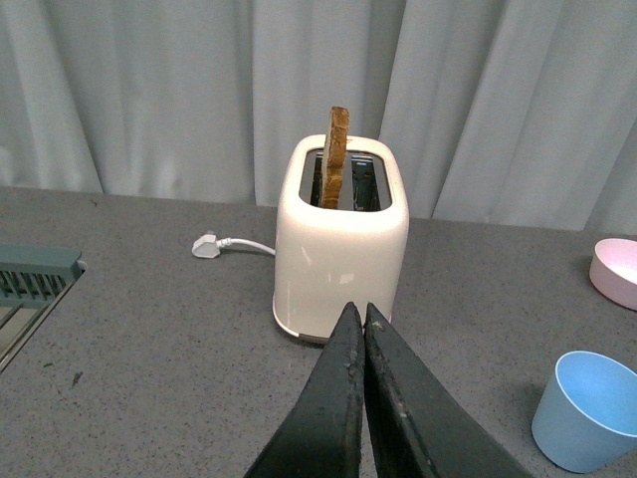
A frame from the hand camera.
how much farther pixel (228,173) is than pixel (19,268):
14.8 cm
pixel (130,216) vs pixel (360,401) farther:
pixel (130,216)
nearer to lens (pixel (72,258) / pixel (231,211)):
pixel (72,258)
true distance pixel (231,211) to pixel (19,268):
30.4 cm
